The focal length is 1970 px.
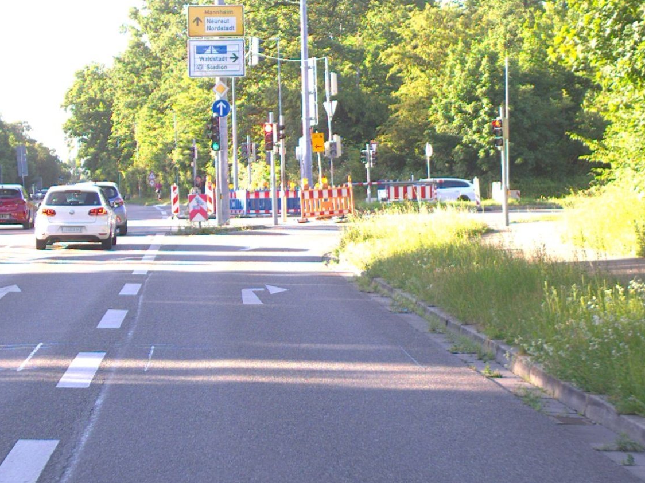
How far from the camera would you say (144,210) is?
54392 millimetres

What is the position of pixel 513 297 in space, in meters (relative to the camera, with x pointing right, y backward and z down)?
(1.84, -19.09, 0.54)

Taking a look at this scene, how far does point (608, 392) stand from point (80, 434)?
3605mm

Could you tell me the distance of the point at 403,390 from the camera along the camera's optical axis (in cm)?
1496

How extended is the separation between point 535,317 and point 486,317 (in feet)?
8.59

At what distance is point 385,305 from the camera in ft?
82.0

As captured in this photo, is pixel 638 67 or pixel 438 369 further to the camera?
pixel 638 67

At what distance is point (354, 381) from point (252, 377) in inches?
32.7

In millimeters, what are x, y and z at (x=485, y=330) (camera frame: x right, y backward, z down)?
(1617, -19525, 881)

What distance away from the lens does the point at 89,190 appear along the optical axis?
44890 mm

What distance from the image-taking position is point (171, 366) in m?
16.9

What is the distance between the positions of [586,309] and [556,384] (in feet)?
3.13

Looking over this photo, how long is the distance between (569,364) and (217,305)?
10.6m

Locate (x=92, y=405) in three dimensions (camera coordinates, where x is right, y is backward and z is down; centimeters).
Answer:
(-163, -1391, 116)

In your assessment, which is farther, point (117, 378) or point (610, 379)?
point (117, 378)

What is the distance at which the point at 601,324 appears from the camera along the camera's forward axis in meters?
15.5

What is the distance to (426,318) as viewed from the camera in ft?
75.1

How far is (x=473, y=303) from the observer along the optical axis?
2083 centimetres

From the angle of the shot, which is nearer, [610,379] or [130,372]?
[610,379]

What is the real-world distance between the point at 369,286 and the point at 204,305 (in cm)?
505

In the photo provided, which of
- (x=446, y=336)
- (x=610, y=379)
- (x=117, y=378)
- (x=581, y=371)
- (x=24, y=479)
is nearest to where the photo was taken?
(x=24, y=479)

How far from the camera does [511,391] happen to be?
1504 cm

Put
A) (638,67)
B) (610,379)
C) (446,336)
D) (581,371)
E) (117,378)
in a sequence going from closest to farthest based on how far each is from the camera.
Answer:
1. (610,379)
2. (581,371)
3. (117,378)
4. (446,336)
5. (638,67)
